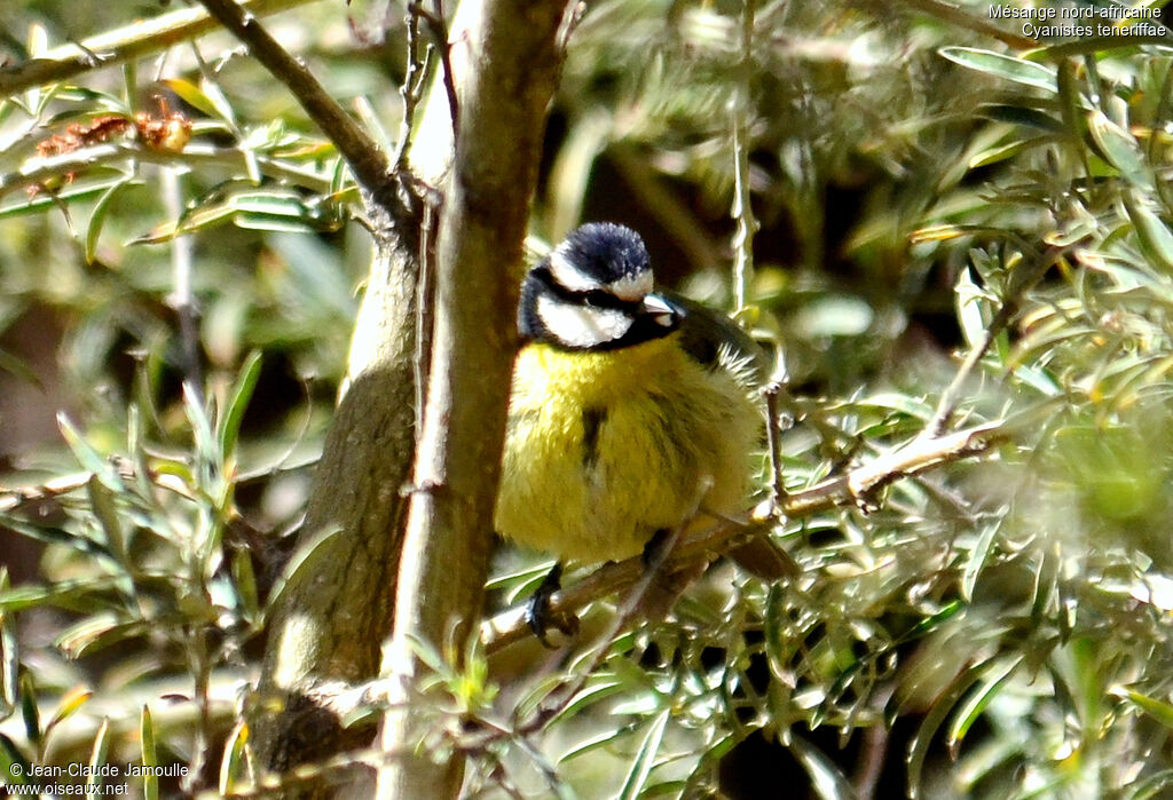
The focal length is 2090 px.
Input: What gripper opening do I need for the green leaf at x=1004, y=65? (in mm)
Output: Looks like 5 mm.
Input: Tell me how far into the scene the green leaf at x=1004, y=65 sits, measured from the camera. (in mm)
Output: Roughly 439 mm.
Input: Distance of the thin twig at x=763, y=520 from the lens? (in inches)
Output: The depth is 18.0 in.
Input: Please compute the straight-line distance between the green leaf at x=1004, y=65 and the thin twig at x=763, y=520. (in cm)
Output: They're about 11.0 cm apart.
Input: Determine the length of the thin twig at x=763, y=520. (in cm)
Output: About 12.3 cm.
